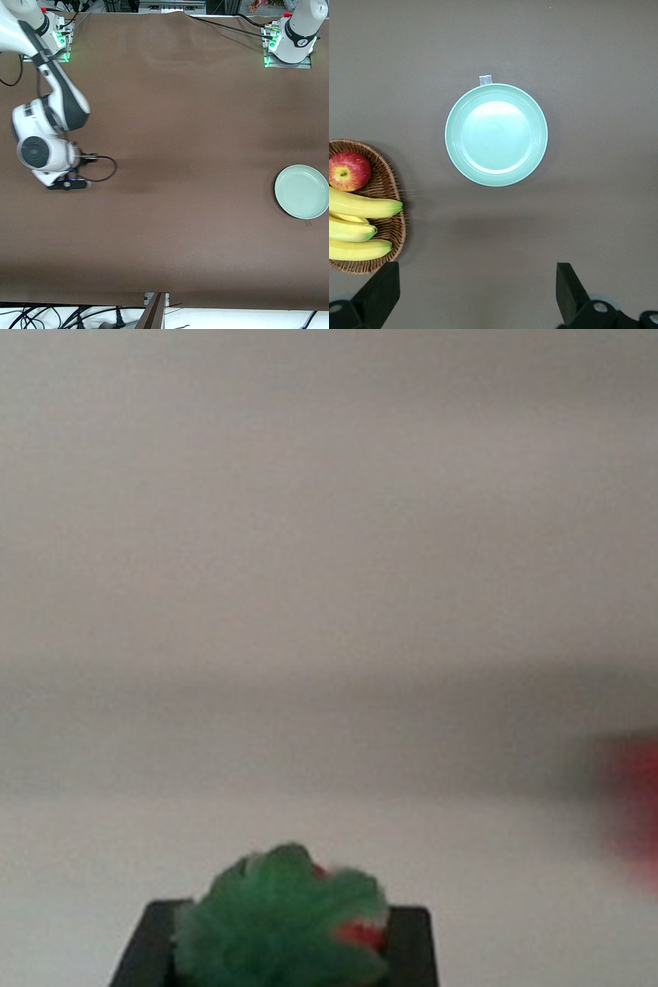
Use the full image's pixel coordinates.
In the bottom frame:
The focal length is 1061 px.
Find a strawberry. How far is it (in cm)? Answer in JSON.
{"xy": [279, 974], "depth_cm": 13.4}
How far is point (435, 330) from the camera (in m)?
0.211
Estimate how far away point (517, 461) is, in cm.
22.1
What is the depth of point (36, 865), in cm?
26.6
